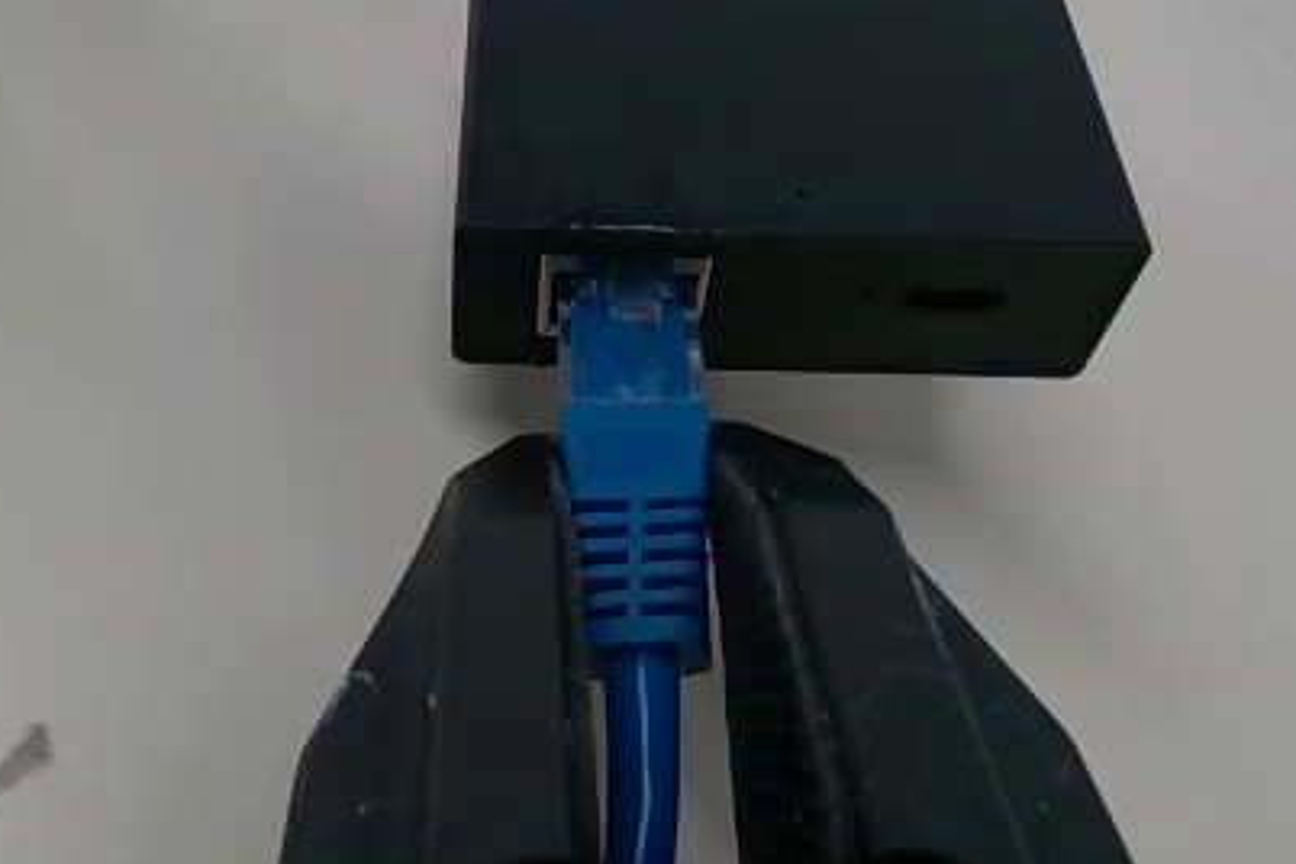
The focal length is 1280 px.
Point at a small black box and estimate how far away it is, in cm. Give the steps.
Pixel: (791, 120)
Edges: (462, 128), (1113, 144)
Size in pixels = √((1113 − 462)² + (144 − 128)²) = 651 px
Real size ≈ 5.6 cm
Distance from the camera = focal length × real size ÷ size in pixels = 1280 × 5.6 ÷ 651 = 11.0 cm
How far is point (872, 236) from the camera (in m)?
0.100
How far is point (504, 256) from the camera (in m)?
0.103
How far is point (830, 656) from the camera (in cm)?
6.7
